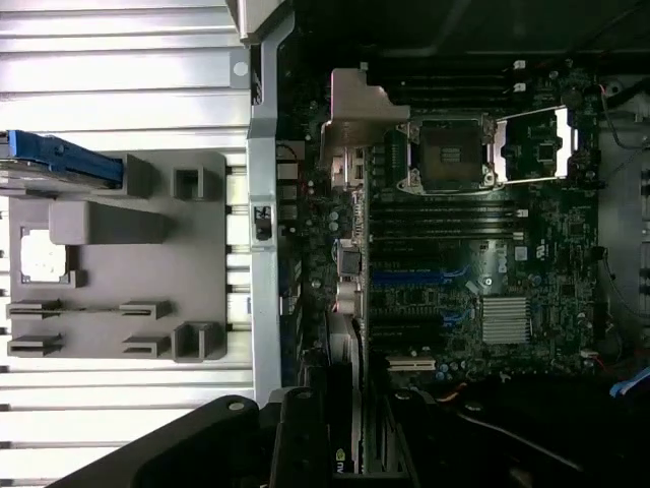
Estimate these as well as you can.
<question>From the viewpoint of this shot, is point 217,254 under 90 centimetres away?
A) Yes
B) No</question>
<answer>A</answer>
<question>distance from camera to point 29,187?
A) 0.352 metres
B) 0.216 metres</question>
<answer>A</answer>
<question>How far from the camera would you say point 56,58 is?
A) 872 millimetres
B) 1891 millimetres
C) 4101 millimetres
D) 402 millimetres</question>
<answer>D</answer>
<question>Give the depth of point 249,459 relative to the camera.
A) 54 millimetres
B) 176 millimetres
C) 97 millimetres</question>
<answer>C</answer>
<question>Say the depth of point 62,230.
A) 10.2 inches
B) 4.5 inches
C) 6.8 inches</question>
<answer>A</answer>
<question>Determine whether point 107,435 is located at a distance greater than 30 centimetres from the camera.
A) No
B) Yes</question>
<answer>B</answer>
